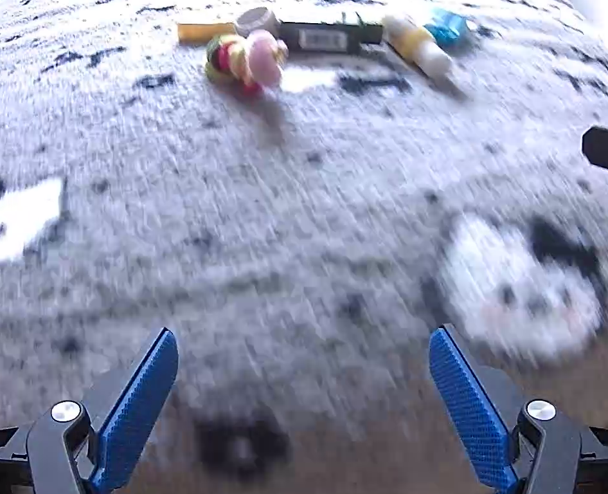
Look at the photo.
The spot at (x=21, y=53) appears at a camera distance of 11.7 inches.
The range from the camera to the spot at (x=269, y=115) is 8.3 inches.
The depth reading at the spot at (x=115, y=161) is 7.1 inches.
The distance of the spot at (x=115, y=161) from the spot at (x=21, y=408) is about 4.9 inches.
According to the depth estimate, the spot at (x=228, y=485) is 4.4 inches from the camera.
